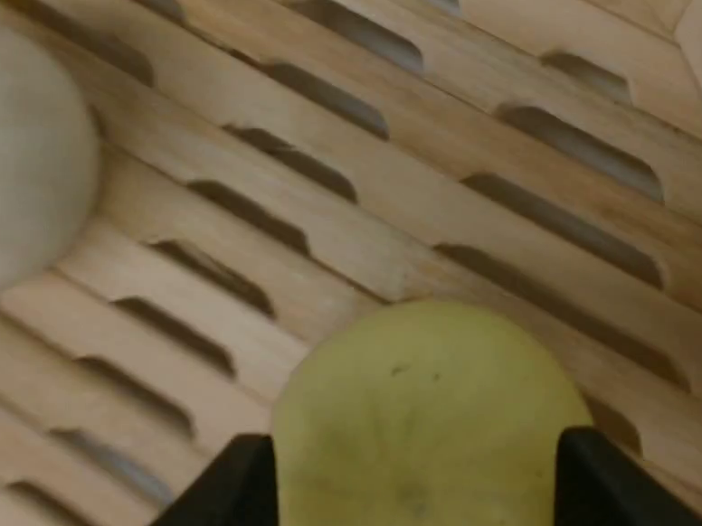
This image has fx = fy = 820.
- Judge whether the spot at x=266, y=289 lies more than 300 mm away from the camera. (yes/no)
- no
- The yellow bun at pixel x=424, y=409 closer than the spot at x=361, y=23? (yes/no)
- yes
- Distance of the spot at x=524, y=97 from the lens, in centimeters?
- approximately 16.7 cm
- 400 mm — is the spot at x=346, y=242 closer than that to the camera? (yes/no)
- yes
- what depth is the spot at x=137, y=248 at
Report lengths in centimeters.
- approximately 17.5 cm
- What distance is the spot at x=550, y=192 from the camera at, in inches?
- approximately 6.4 in
